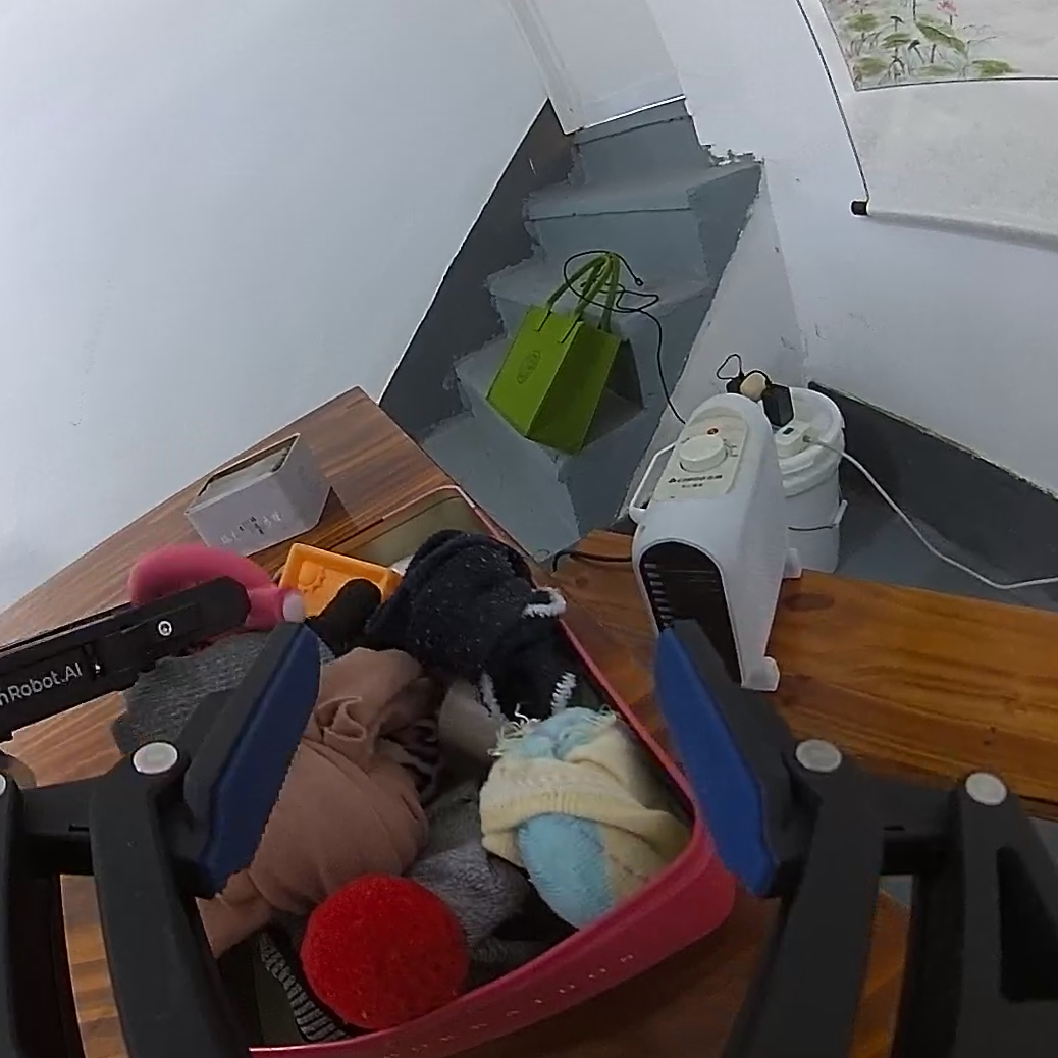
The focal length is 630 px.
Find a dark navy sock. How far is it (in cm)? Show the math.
Pixel: (468, 600)
Edges: (473, 687), (532, 575)
Apparent size = √((532 - 473)² + (687 - 575)²) = 127 px
Physical size ≈ 4.3 cm
Distance = focal length · physical size / apparent size = 630 · 4.3 / 127 = 21.3 cm
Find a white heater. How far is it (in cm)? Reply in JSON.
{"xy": [712, 549], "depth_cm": 44.4}
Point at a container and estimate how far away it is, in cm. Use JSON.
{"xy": [600, 937], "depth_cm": 11.3}
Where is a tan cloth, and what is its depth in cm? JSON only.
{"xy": [335, 794], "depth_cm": 15.2}
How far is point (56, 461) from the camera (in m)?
1.73
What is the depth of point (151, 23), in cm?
134.8
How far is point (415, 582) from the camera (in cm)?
20.6
